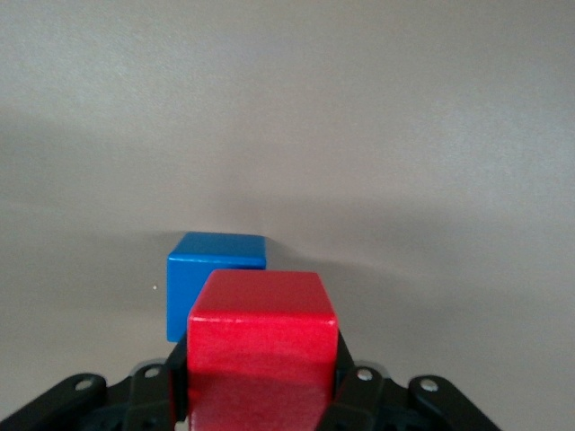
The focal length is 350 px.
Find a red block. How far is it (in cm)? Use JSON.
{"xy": [262, 327], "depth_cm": 11.6}
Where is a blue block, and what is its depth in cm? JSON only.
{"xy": [200, 253], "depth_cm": 17.7}
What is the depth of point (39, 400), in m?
0.101
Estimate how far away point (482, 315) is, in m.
0.243
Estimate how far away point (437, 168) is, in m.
0.220
